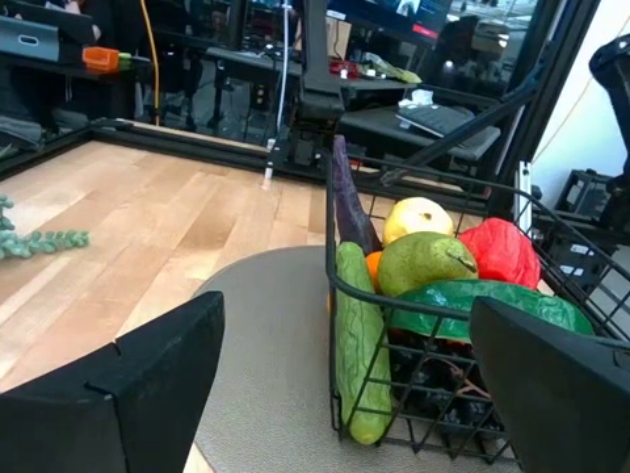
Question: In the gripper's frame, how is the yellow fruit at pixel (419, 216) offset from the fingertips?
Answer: Right 100 mm, down 70 mm, forward 321 mm.

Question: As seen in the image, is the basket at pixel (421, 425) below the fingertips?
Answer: Yes.

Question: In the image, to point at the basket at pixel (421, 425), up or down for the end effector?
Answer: Down.

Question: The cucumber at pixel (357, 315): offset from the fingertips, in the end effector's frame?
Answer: Right 25 mm, down 108 mm, forward 187 mm.

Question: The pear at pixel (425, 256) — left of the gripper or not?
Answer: No.

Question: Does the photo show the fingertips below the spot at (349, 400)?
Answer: No.

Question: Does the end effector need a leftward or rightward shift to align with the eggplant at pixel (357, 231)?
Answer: Right.

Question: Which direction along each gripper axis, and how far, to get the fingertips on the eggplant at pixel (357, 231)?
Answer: Right 37 mm, down 86 mm, forward 318 mm.

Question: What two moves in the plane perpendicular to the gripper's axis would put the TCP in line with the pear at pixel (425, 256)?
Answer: Right 76 mm, down 65 mm.

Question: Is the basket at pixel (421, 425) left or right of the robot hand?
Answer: Right.

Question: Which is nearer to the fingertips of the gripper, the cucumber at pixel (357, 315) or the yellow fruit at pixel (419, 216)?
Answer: The cucumber.

